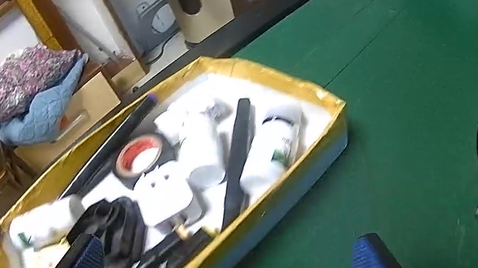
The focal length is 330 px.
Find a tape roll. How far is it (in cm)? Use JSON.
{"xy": [145, 151], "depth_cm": 27.2}
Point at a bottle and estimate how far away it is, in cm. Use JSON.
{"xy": [40, 227], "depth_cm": 22.9}
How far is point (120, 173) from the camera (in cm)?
26.8
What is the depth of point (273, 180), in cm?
21.5
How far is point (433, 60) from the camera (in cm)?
28.6
